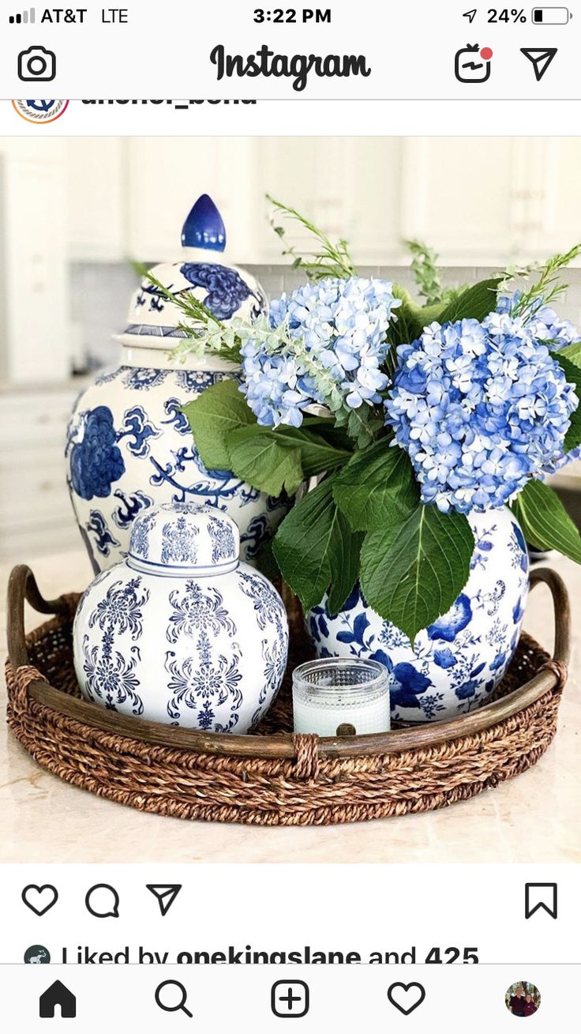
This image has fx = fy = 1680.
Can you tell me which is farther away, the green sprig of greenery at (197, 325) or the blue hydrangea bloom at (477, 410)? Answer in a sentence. The farther one is the green sprig of greenery.
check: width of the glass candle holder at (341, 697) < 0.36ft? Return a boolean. True
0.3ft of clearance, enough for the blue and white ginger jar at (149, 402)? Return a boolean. False
